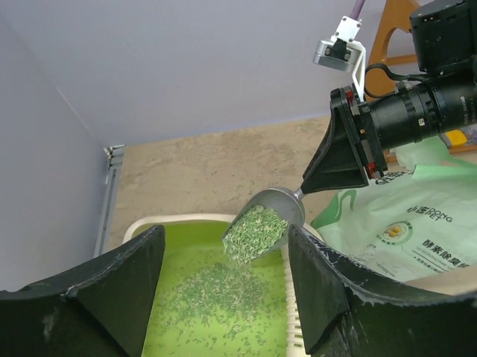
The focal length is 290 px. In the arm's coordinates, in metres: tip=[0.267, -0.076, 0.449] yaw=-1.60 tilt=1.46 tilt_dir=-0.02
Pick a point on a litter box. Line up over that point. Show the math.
Litter box: at (192, 234)
Where the gripper would land: (263, 343)
Offset right in the picture ≈ -0.120 m
Offset up in the picture ≈ 0.173 m
Picture right, in the arm's axes = (cos(yaw), sin(yaw)) = (cos(-1.60), sin(-1.60)) = (-0.029, -1.000)
Picture up, in the arm's axes = (-sin(yaw), cos(yaw)) = (1.000, -0.029)
Move = offset right × picture right + offset up × picture up = -0.120 × (-0.029, -1.000) + 0.173 × (1.000, -0.029) = (0.176, 0.115) m
Target = tip + move = (0.267, -0.076) + (0.176, 0.115) = (0.443, 0.039) m
Length of the move = √(0.176² + 0.115²) = 0.210 m
Already lined up (within 0.02 m)? 0.210 ≥ 0.02, so no
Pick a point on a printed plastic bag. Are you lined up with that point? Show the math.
Printed plastic bag: at (408, 226)
Where the gripper would land: (263, 343)
Offset right in the picture ≈ 0.212 m
Offset up in the picture ≈ 0.112 m
Picture right, in the arm's axes = (cos(yaw), sin(yaw)) = (cos(-1.60), sin(-1.60)) = (-0.029, -1.000)
Picture up, in the arm's axes = (-sin(yaw), cos(yaw)) = (1.000, -0.029)
Move = offset right × picture right + offset up × picture up = 0.212 × (-0.029, -1.000) + 0.112 × (1.000, -0.029) = (0.106, -0.215) m
Target = tip + move = (0.267, -0.076) + (0.106, -0.215) = (0.373, -0.291) m
Length of the move = √(0.106² + (-0.215)²) = 0.240 m
Lined up (within 0.02 m)? 0.240 ≥ 0.02, so no
